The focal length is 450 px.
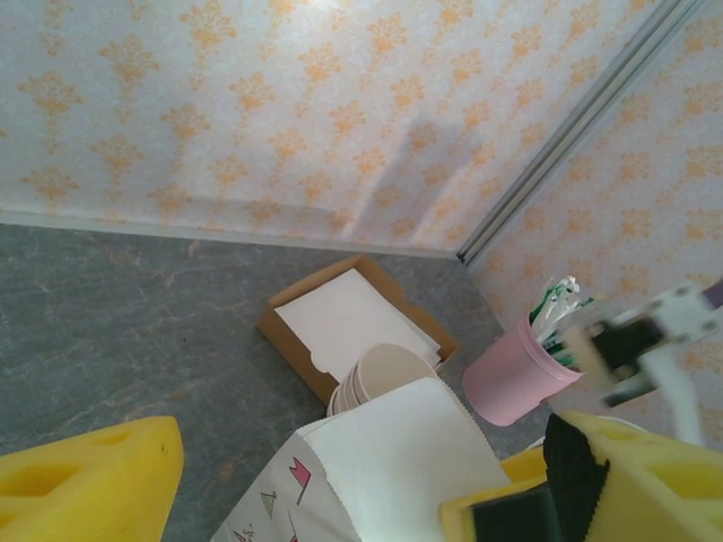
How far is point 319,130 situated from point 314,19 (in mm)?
152

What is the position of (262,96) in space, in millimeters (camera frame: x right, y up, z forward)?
(-121, 229, 576)

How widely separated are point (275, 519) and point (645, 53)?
0.826 metres

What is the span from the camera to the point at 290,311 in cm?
61.1

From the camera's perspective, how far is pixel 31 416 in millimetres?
413

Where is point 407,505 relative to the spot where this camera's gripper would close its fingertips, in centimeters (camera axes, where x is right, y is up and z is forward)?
(2.5, -8.5, 13.2)

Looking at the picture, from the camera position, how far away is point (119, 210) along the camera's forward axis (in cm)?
62.6

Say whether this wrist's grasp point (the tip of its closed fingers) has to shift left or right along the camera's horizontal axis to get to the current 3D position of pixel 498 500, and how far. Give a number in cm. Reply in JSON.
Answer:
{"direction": "right", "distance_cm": 5.5}

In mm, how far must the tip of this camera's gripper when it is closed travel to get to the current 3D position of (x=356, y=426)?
160

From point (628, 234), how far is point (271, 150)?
59.0cm

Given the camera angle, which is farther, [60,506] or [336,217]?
[336,217]

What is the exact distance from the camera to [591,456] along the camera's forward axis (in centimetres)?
7.5

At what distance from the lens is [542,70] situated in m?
0.696

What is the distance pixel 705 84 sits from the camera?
0.646 m

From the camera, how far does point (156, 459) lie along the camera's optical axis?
8.4cm

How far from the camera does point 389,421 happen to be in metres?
0.257

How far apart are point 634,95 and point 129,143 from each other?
77.6cm

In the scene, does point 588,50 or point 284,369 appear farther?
point 588,50

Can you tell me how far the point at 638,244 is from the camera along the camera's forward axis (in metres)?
0.715

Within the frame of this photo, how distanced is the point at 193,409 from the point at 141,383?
0.205 feet

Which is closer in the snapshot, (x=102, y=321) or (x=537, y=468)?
(x=537, y=468)

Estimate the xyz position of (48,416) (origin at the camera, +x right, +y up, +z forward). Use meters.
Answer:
(-0.294, -0.137, 0.420)

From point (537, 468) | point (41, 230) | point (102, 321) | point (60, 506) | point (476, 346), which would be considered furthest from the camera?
point (476, 346)

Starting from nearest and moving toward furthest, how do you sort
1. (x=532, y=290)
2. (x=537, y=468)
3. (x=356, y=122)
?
(x=537, y=468)
(x=356, y=122)
(x=532, y=290)

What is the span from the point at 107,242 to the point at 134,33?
261 millimetres

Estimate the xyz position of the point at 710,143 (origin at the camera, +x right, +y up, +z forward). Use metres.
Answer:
(0.514, 0.186, 0.639)

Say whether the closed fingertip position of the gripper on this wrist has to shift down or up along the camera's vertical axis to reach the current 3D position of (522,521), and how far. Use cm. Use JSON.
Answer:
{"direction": "down", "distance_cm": 5.9}
